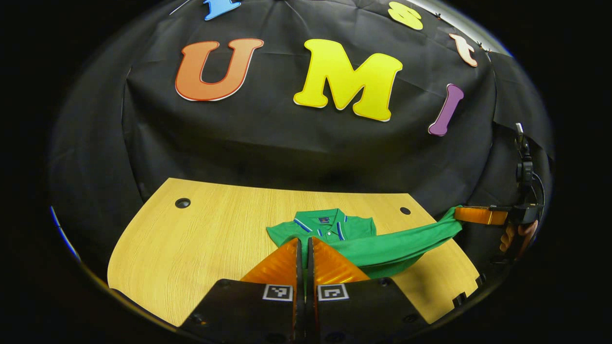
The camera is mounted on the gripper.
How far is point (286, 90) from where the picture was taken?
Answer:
33.1 centimeters.
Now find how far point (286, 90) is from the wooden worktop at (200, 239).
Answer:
45.3 centimeters.
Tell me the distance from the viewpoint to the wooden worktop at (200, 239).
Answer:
26.5 centimeters.
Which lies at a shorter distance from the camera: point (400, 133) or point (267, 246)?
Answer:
Point (267, 246).
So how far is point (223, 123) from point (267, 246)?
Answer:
35.7 centimeters.
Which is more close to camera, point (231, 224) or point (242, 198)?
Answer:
Point (231, 224).
